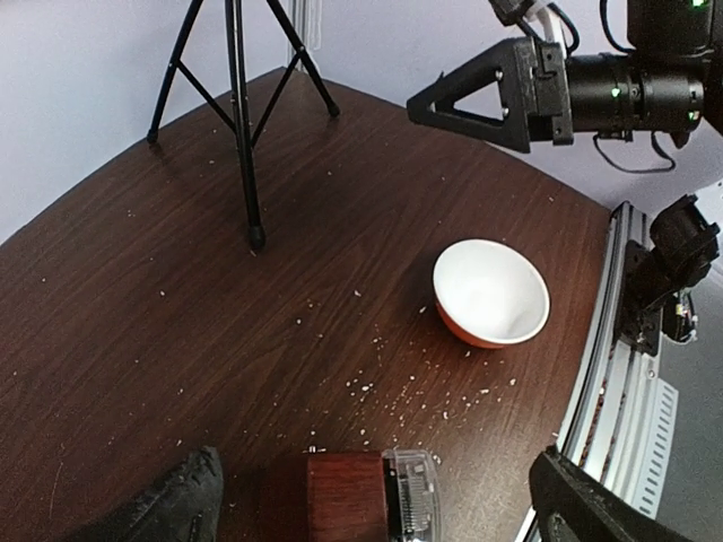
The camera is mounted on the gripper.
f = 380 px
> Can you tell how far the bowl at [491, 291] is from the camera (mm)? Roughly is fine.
385 mm
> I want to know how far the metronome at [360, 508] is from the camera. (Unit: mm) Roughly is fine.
101 mm
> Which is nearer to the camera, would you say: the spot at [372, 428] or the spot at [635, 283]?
the spot at [372, 428]
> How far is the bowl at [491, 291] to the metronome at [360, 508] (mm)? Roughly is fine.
317 mm
